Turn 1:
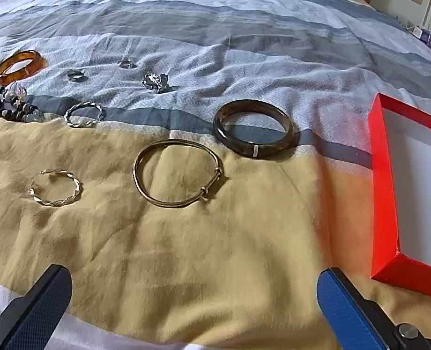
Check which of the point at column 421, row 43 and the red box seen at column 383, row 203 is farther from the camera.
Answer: point at column 421, row 43
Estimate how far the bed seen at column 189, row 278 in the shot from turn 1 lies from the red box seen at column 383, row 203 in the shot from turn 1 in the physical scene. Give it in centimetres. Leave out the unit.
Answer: 16
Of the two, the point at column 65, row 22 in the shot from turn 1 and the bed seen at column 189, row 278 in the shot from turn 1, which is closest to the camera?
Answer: bed seen at column 189, row 278 in the shot from turn 1
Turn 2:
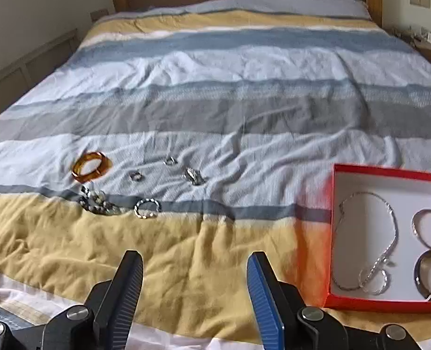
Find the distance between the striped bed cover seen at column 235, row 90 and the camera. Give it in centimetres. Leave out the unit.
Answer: 70
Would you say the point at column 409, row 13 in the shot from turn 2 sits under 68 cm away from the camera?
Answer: No.
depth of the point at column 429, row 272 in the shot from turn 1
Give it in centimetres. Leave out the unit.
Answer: 14
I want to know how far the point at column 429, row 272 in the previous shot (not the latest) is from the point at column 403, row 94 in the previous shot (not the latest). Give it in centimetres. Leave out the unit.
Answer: 32
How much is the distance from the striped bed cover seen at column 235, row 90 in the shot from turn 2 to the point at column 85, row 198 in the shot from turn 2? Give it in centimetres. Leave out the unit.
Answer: 44
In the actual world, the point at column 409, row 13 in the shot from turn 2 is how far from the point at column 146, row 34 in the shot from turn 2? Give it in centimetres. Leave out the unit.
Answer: 176
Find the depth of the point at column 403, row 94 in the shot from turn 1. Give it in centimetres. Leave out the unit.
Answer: 36
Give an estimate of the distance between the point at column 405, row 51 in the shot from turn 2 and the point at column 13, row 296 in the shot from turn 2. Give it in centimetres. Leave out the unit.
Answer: 132
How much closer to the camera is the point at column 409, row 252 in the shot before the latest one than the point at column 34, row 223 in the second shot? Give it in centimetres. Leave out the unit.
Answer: 22
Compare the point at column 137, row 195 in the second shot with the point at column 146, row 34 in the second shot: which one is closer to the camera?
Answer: point at column 137, row 195 in the second shot
